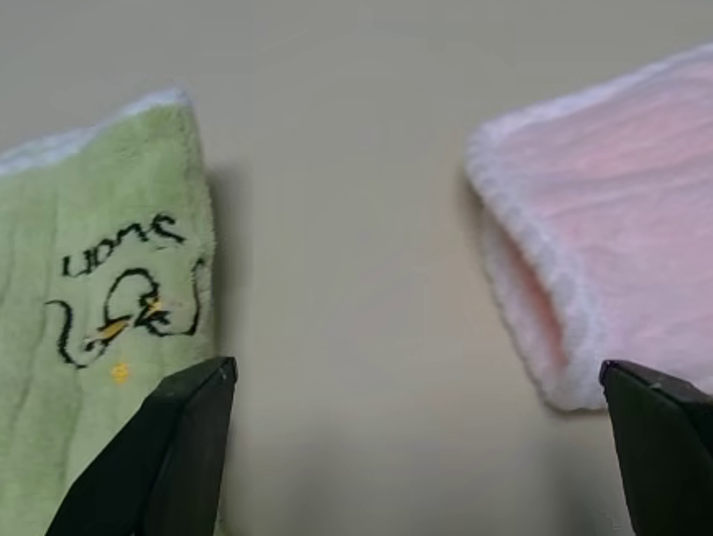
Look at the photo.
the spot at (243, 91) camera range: 12 inches
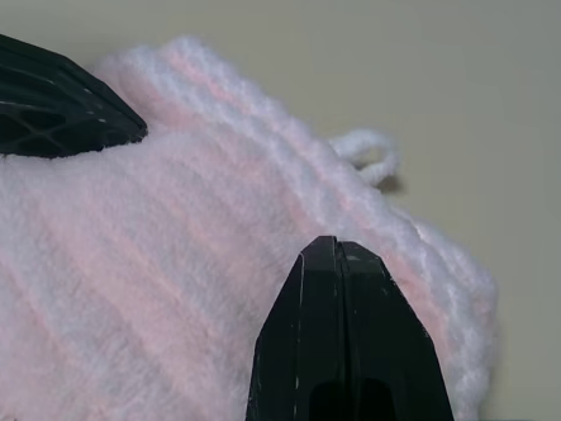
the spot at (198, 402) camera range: 5 inches
